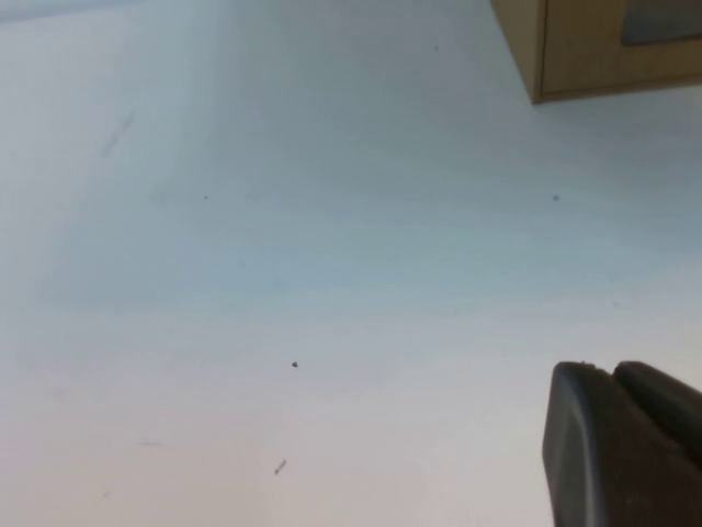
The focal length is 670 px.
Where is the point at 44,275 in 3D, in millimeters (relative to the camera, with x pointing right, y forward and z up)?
(-145, 316, -2)

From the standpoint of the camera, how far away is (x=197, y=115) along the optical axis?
41.1 cm

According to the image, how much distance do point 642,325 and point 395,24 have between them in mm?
303

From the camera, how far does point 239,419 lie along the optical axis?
0.754 ft

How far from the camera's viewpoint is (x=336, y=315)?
25.9 cm

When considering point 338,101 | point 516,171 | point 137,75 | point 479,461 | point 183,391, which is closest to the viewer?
point 479,461

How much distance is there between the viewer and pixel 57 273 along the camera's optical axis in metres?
0.314

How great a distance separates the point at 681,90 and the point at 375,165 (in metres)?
0.155

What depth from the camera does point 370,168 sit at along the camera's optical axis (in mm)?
332

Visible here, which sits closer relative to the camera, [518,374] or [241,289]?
[518,374]

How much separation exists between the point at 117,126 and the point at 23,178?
2.53 inches

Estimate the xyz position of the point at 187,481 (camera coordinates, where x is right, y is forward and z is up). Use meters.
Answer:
(-0.053, 0.216, -0.068)

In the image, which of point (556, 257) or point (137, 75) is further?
point (137, 75)

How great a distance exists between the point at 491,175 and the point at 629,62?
99 mm

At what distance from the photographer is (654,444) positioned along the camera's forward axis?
0.292ft

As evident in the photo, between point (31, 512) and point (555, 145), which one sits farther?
point (555, 145)

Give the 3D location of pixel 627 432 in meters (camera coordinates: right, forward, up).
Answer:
(0.037, 0.092, -0.022)

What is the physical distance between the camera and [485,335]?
23.7 centimetres

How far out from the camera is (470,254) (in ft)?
0.887

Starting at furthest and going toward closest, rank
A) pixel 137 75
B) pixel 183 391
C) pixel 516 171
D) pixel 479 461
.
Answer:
pixel 137 75
pixel 516 171
pixel 183 391
pixel 479 461

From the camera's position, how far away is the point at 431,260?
0.893ft

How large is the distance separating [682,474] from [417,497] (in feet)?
0.405

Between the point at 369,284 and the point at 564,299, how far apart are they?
0.075 metres
